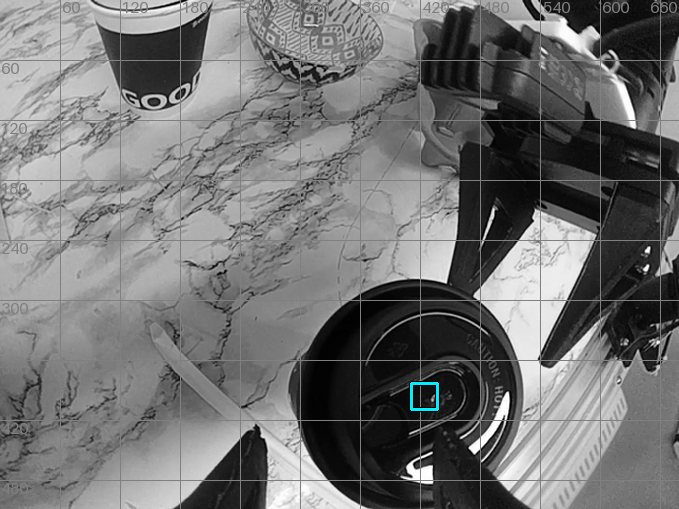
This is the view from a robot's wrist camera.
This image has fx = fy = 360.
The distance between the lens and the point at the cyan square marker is 0.111 m.
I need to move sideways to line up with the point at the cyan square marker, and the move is 0.025 m right.
